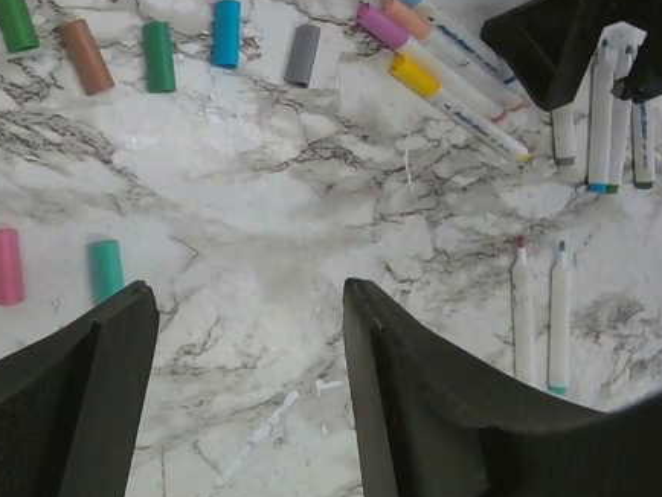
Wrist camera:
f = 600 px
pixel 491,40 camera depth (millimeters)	363
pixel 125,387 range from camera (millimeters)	115
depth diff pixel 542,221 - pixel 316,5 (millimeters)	126
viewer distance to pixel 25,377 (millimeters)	82
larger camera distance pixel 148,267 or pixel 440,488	pixel 148,267
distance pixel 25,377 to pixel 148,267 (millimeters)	196
